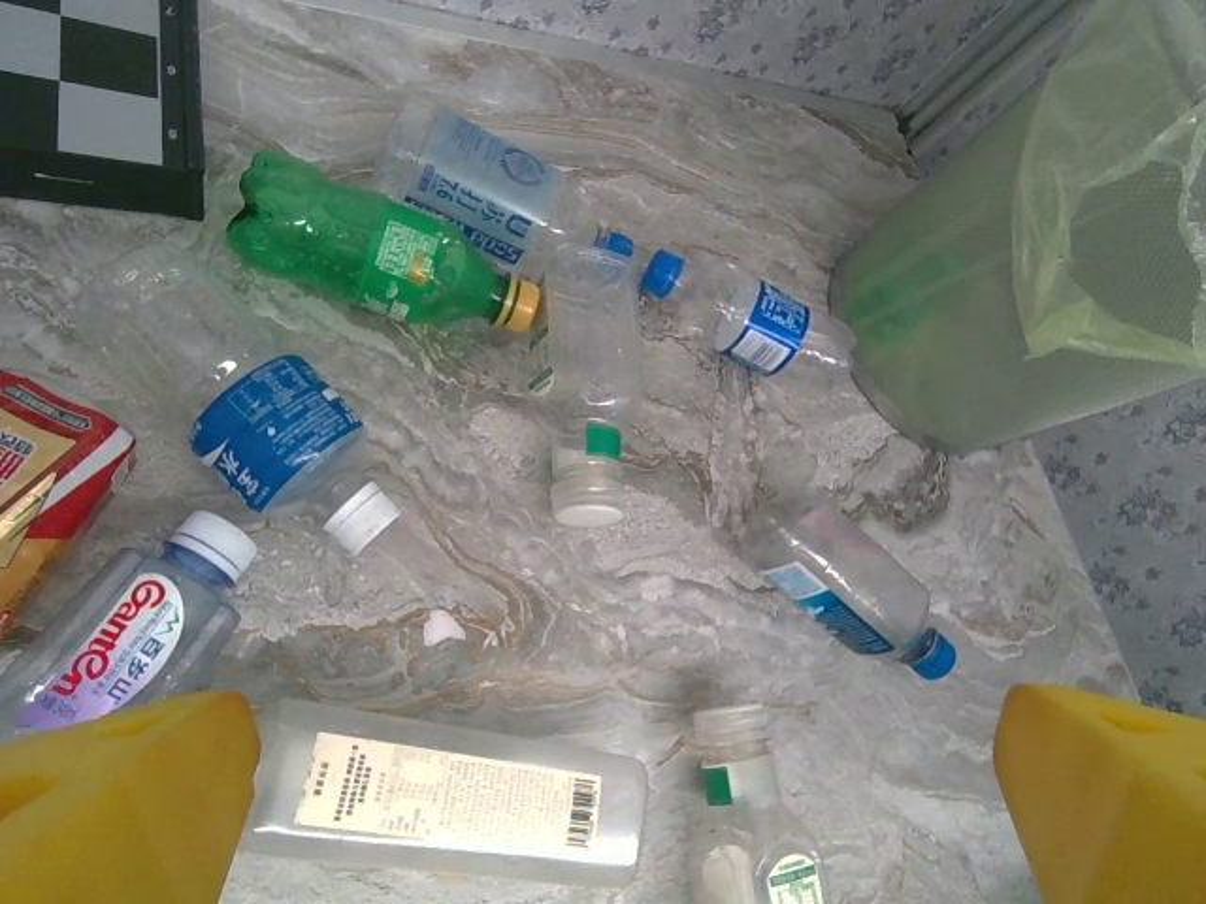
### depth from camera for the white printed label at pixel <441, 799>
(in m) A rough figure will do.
0.30 m

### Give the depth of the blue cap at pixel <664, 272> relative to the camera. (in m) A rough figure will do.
0.50 m

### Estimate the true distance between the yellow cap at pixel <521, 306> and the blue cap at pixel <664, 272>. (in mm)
120 mm

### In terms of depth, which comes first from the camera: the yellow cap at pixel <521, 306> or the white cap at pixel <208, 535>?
The white cap

